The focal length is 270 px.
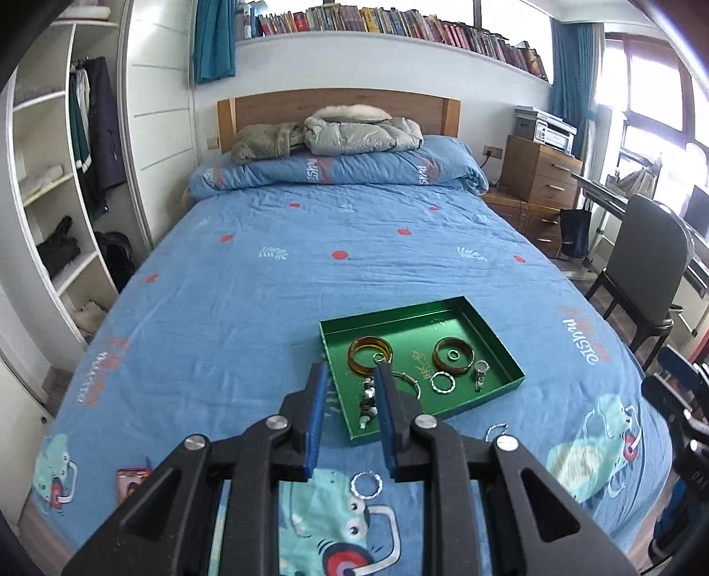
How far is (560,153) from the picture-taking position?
1217 millimetres

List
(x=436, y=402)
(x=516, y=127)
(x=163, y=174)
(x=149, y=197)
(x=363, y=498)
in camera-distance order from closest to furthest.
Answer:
(x=363, y=498) < (x=436, y=402) < (x=149, y=197) < (x=163, y=174) < (x=516, y=127)

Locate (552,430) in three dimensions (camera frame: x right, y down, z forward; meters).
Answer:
(0.330, 0.216, 0.314)

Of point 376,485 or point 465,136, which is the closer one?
point 376,485

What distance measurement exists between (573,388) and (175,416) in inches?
27.81

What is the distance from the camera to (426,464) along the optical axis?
65 millimetres

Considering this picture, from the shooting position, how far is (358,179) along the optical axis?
120.7 centimetres

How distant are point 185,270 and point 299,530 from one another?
0.679m

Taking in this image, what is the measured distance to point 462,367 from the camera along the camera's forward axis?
413 millimetres

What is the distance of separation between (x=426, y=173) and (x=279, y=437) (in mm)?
1396

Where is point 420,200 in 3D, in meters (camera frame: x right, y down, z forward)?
(0.300, -0.427, 1.100)

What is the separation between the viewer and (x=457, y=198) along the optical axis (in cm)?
117.7

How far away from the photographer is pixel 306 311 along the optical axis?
53.0cm

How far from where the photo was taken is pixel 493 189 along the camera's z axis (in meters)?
1.600

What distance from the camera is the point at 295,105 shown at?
133.7 cm

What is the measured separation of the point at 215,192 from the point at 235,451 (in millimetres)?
1366

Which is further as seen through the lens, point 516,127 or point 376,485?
point 516,127

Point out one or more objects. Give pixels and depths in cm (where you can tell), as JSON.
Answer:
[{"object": "twisted silver ring", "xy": [442, 381]}, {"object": "watch", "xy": [481, 375], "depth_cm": 39.7}, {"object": "amber bangle", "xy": [369, 355]}, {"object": "beaded bracelet", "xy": [368, 401]}, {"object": "thin silver bangle", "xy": [410, 382]}, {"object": "brown bangle", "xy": [453, 355]}]
